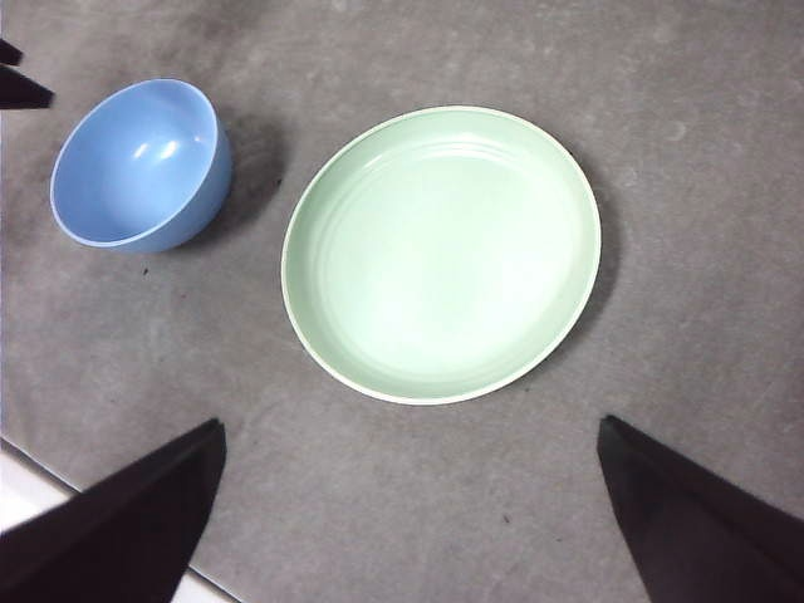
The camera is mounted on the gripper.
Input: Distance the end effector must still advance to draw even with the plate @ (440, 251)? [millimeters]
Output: 252 mm in the pointing direction.
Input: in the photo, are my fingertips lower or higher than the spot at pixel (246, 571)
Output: In the photo, the fingertips appear higher than the spot at pixel (246, 571).
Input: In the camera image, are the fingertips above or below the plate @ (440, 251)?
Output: The fingertips appear below the plate @ (440, 251) in the camera image.
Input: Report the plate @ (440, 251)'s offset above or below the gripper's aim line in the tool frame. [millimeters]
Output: It's 32 mm down in the gripper's frame.
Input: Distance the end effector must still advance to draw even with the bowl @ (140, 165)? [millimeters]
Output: 357 mm in the pointing direction.
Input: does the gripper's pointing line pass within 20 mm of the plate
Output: nope
